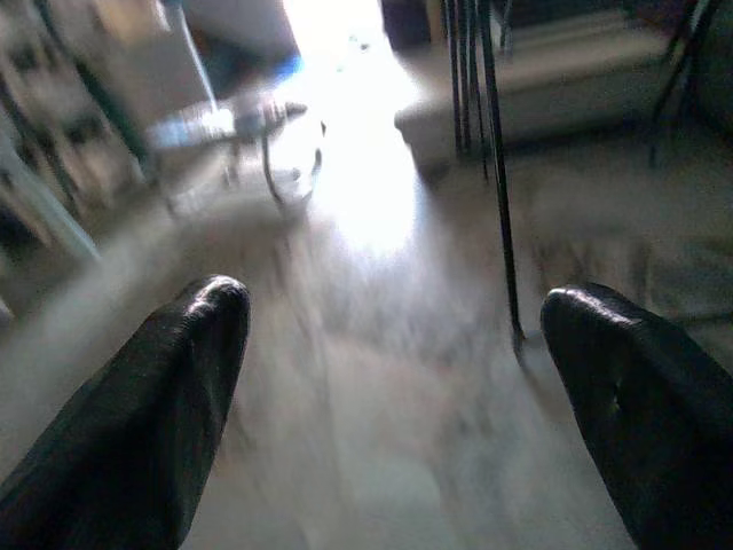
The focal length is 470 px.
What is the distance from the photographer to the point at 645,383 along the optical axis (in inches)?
2.68

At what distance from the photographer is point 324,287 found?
1185 millimetres

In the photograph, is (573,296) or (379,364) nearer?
(573,296)

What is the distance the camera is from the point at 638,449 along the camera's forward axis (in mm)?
70

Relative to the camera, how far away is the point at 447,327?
1000 millimetres

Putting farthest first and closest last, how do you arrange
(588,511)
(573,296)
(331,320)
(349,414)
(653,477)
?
(331,320) > (349,414) > (588,511) > (573,296) > (653,477)

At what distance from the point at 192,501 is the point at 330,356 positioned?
94.8 cm

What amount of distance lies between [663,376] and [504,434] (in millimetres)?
813

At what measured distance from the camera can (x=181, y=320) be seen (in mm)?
75

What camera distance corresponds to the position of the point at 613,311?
0.259 ft

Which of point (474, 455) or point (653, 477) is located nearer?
point (653, 477)

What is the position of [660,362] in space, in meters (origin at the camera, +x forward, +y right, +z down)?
(0.066, 0.041, 0.013)

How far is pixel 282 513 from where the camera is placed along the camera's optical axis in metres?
0.796

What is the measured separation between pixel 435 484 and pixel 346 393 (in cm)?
24.8

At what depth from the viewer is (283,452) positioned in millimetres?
871

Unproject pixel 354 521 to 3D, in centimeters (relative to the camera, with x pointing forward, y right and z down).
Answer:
(76.4, -2.7, 40.7)

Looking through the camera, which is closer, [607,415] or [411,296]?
[607,415]

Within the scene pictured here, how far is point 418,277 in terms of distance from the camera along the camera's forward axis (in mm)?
1134

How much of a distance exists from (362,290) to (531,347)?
0.423m

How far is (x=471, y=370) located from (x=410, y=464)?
216 mm

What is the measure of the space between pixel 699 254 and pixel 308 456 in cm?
90.9

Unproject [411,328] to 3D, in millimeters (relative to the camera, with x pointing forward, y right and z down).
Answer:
(1019, 90, 117)

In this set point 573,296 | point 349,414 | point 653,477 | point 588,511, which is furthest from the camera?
point 349,414
